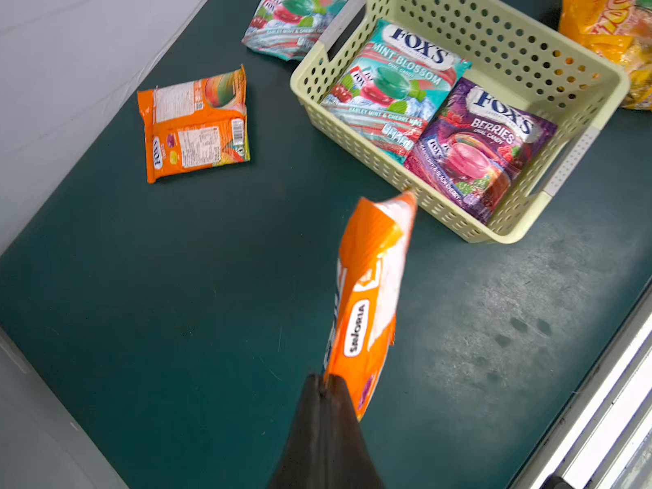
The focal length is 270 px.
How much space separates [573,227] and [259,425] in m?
0.426

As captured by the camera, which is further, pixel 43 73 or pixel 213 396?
pixel 43 73

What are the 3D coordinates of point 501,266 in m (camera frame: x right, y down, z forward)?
(0.205, 0.023, 0.321)

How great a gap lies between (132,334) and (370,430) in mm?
293

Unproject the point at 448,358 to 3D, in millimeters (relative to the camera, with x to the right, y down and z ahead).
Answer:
(138, 119, 310)

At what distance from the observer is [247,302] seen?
1.067ft

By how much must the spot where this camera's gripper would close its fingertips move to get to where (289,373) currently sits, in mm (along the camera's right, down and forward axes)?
(-41, 88, 217)

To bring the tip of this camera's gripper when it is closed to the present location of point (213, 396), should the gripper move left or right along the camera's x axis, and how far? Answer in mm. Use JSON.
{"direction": "left", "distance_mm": 127}

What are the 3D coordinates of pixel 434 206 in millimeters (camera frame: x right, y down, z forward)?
(116, -39, 292)

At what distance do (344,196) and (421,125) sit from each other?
122 mm

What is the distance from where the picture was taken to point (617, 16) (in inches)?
11.78

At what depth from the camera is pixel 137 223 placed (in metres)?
0.341

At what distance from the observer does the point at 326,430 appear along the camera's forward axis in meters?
0.070

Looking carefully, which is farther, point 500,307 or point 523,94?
point 523,94

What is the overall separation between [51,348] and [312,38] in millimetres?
508

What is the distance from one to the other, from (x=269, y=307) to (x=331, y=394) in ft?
0.821

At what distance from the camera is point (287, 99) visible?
36.3 cm

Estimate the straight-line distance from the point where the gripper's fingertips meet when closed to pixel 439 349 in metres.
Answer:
0.257

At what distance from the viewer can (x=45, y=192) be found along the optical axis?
1.276ft

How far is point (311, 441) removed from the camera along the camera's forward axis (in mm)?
66

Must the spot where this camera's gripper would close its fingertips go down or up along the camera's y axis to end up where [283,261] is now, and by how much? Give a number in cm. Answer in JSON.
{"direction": "up", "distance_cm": 3.0}

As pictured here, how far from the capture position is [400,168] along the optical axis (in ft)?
0.914

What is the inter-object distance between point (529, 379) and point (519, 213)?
0.575 feet

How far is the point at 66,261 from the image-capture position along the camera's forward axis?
34.7 centimetres

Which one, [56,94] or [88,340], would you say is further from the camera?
[56,94]
